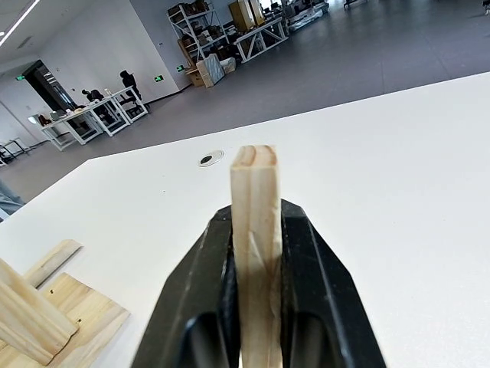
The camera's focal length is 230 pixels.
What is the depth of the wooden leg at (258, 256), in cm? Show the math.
Physical span ~ 1.2 cm
Endpoints: (235, 258), (280, 256)
Span in pixels = sqrt((280 - 235)**2 + (258 - 256)**2) = 45 px
Depth = focal length * physical span / span in pixels = 230 * 1.2 / 45 = 6.1 cm
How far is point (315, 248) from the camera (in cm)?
6.3
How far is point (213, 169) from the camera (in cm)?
46.7
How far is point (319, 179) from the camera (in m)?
0.324
